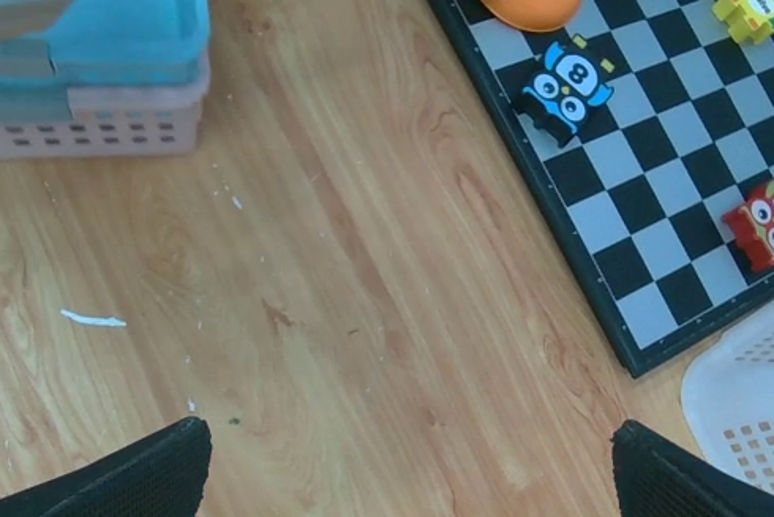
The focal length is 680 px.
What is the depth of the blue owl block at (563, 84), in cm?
45.0
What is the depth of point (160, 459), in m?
0.12
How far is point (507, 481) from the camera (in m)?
0.43
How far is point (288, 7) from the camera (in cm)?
44.9
